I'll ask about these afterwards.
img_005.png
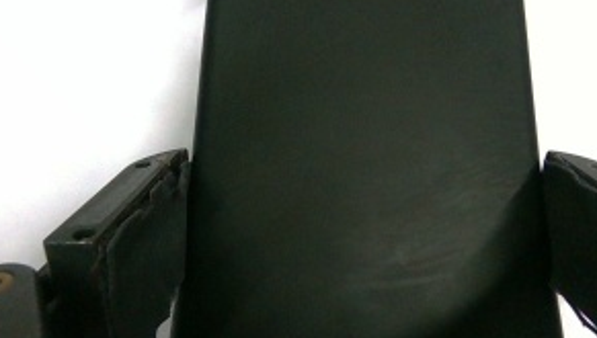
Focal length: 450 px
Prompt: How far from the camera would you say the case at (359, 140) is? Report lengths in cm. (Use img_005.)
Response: 9.9

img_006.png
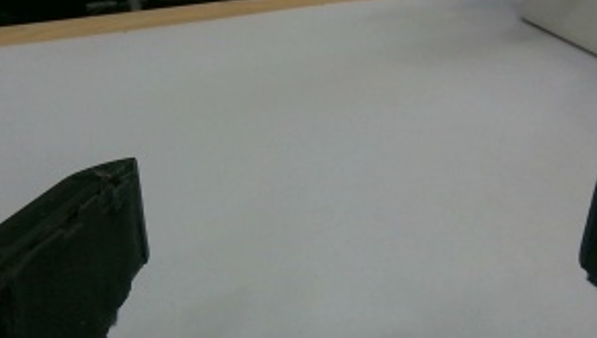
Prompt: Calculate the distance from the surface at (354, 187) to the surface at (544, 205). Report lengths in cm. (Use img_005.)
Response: 4.1

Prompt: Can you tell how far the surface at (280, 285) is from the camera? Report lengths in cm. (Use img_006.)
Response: 19.9

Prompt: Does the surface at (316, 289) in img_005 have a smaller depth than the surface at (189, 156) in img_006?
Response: Yes.

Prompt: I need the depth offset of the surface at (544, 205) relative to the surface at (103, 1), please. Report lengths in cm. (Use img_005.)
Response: -5.3

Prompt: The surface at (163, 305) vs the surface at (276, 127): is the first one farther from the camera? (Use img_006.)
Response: No.

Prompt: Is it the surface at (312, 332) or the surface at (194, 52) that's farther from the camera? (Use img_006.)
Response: surface at (194, 52)

